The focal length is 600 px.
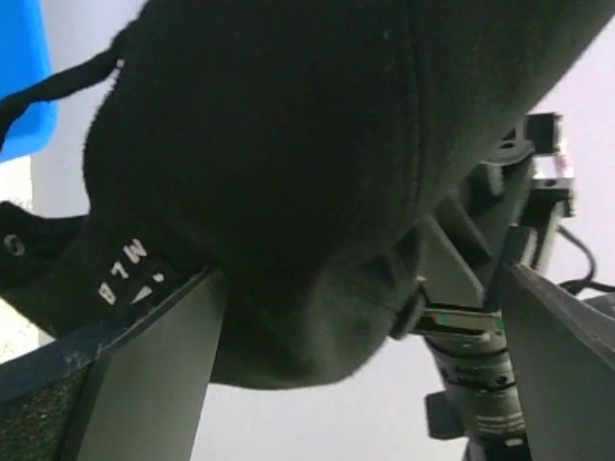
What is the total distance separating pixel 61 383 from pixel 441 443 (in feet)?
2.35

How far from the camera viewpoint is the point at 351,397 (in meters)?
0.74

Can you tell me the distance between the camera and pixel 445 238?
198 mm

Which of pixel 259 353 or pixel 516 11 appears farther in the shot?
pixel 259 353

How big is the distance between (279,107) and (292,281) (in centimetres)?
4.1

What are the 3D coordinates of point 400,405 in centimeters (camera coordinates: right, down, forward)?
(11.4, 21.3, 72.9)

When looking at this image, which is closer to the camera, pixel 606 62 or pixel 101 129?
pixel 101 129

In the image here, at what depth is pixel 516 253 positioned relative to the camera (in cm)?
22.5

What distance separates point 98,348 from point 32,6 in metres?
0.50

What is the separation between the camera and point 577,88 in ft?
2.13

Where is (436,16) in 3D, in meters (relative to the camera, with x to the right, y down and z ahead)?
(0.026, -0.044, 0.118)

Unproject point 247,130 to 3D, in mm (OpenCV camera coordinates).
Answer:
(-13, -22, 132)

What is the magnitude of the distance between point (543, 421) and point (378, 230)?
5.3cm

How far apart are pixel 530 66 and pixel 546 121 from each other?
0.628 feet

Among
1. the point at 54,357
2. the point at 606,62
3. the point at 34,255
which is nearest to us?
the point at 54,357

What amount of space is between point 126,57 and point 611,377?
0.12 metres

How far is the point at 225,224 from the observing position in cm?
14.0

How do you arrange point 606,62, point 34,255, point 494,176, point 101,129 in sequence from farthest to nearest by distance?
point 606,62, point 494,176, point 34,255, point 101,129

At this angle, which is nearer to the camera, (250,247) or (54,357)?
(54,357)

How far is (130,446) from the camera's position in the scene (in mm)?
100

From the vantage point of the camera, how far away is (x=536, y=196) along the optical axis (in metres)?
0.26

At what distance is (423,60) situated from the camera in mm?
118

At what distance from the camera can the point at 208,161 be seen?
0.447 feet
